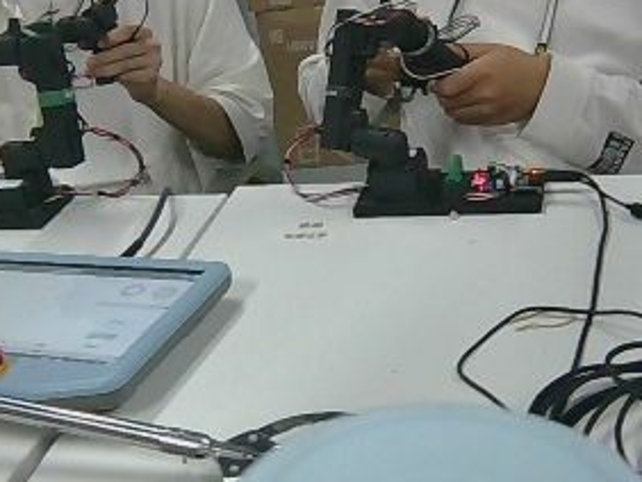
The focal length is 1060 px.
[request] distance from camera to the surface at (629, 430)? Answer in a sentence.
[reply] The surface at (629, 430) has a depth from the camera of 744 mm.
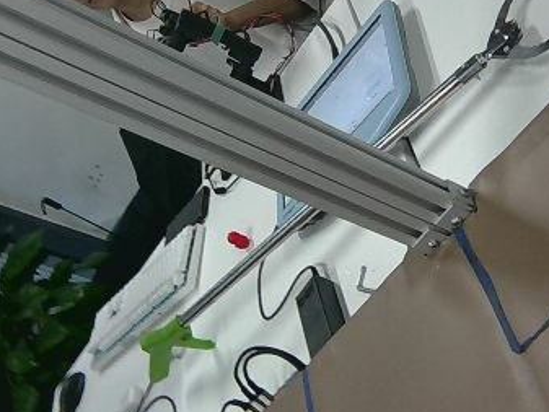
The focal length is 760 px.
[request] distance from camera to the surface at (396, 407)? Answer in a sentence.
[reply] The surface at (396, 407) has a depth from the camera of 643 mm.
